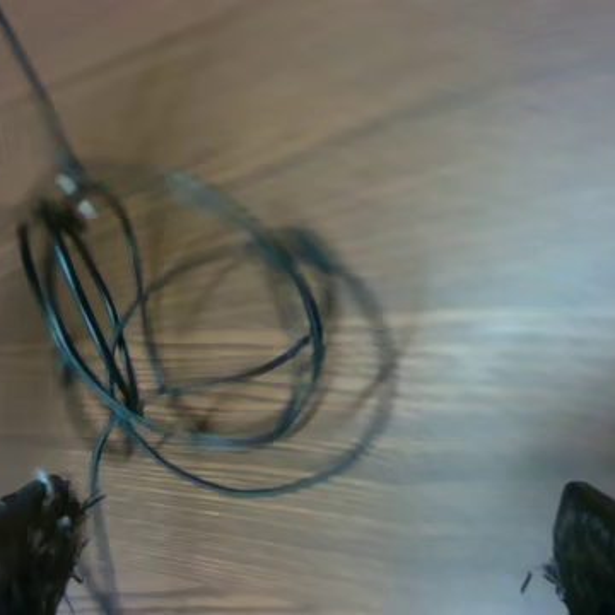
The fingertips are 20 centimetres off the table.
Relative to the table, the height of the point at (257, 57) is 0 centimetres.
